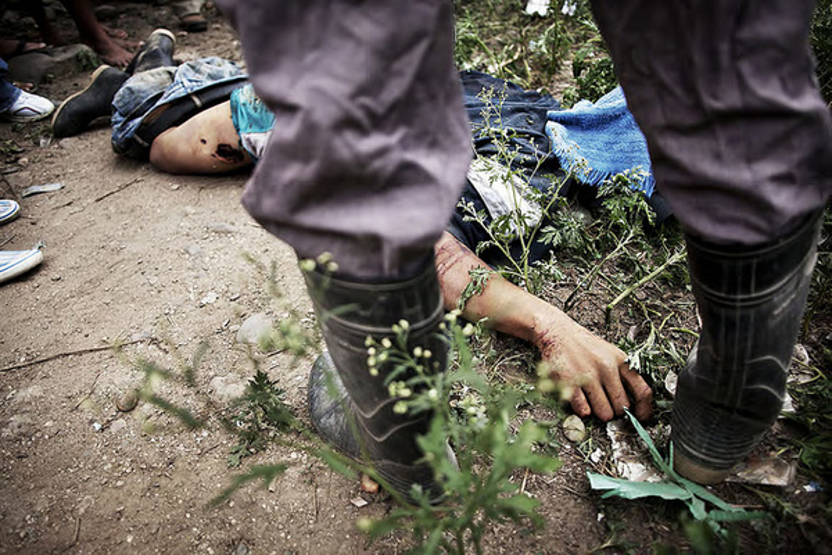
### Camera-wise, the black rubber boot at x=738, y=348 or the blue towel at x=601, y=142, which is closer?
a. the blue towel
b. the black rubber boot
b

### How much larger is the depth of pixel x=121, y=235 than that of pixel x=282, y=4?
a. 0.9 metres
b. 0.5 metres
a

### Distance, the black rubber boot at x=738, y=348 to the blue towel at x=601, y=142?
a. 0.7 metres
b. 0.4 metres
a

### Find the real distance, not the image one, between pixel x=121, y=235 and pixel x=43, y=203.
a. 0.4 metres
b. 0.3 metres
b

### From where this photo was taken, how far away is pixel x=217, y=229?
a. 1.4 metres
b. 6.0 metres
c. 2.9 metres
a

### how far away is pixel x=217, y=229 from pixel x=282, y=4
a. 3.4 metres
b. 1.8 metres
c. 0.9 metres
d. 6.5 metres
c

